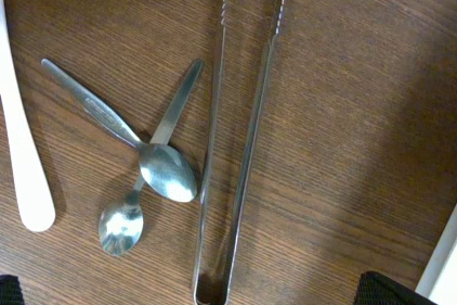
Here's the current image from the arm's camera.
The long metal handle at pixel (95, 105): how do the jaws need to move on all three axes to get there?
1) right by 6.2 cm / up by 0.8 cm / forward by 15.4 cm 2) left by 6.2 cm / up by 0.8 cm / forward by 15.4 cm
2) left by 6.2 cm / up by 0.8 cm / forward by 15.4 cm
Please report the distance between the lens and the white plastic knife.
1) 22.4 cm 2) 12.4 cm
1) 22.4 cm
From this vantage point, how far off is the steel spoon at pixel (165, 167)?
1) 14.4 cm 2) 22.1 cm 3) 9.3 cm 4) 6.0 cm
2) 22.1 cm
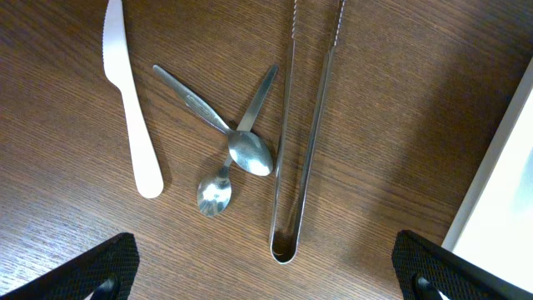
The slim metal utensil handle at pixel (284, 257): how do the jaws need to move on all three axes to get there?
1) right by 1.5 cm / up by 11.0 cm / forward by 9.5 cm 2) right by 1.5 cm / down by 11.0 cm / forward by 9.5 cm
2) right by 1.5 cm / down by 11.0 cm / forward by 9.5 cm
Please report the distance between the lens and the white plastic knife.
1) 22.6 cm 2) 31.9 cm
1) 22.6 cm
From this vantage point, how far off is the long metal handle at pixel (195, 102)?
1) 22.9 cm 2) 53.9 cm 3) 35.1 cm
1) 22.9 cm
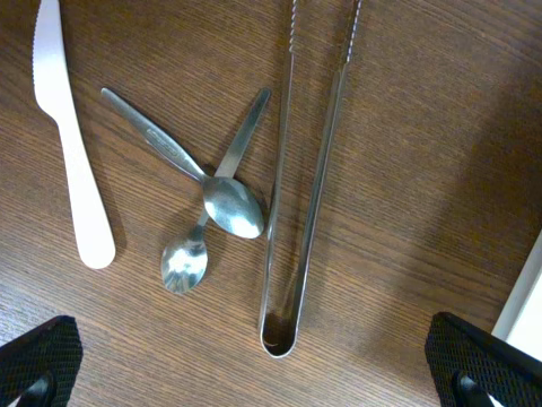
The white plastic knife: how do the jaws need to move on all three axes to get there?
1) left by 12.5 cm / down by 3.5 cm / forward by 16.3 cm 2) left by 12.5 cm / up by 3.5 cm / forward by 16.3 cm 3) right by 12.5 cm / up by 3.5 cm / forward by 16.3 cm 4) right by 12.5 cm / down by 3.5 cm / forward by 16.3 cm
2) left by 12.5 cm / up by 3.5 cm / forward by 16.3 cm
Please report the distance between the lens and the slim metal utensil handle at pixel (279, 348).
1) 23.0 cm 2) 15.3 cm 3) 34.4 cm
1) 23.0 cm
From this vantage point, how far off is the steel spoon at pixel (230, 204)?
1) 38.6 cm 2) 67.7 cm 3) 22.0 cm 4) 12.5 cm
3) 22.0 cm
